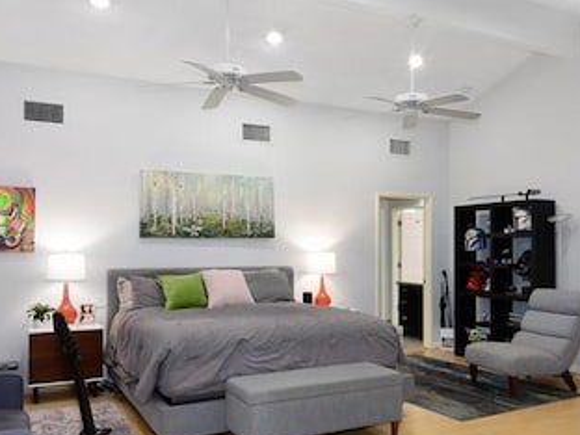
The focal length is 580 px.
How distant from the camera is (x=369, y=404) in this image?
3.81 m

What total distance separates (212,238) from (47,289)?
69.1 inches

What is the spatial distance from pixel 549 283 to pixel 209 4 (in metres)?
4.63

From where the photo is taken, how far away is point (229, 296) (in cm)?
577

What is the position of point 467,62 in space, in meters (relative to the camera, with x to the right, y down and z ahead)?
(2.04, -1.77, 6.61)

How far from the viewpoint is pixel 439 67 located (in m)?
6.62

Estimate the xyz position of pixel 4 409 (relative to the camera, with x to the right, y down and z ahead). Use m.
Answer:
(-1.48, 1.00, 3.03)

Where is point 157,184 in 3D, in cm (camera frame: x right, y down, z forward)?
(-140, -33, 625)

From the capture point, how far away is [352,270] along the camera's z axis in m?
7.26

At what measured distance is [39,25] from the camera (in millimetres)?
5195

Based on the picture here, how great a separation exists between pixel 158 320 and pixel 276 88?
3160mm

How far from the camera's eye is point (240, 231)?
6.59 meters

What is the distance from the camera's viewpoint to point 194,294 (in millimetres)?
5667

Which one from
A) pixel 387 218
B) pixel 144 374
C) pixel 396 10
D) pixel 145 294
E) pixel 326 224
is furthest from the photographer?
pixel 387 218

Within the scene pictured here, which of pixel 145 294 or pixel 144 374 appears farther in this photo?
pixel 145 294

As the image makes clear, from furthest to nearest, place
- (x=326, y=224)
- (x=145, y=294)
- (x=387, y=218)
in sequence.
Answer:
(x=387, y=218), (x=326, y=224), (x=145, y=294)

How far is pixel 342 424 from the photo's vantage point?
370 cm

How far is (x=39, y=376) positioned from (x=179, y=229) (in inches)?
78.2

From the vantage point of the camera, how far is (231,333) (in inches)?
158

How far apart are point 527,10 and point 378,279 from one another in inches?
139

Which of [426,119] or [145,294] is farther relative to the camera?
[426,119]

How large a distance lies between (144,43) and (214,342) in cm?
310

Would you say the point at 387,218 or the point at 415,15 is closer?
the point at 415,15
